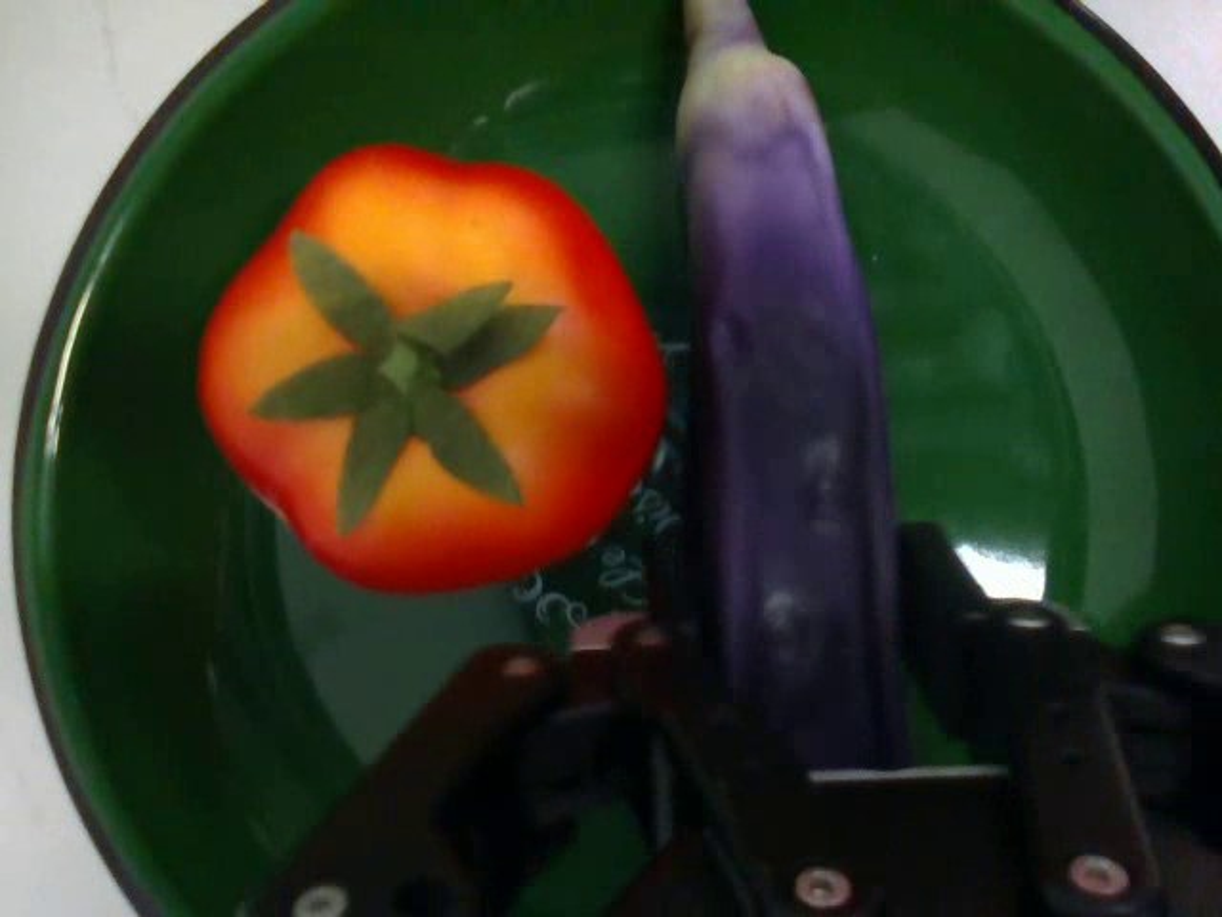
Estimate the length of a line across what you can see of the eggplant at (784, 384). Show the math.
Physical size: about 2.7 cm
Endpoints: (697, 389), (878, 379)
Apparent size = sqrt((878 - 697)^2 + (389 - 379)^2) = 181 px
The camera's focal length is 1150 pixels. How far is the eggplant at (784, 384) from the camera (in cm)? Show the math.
Depth = focal length * physical size / apparent size = 1150 * 2.7 / 181 = 17.2 cm
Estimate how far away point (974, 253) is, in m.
0.216
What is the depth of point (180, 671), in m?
0.212
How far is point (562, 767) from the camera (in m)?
0.139
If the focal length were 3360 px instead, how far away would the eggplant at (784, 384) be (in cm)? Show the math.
Depth = focal length * physical size / apparent size = 3360 * 2.7 / 181 = 50.1 cm
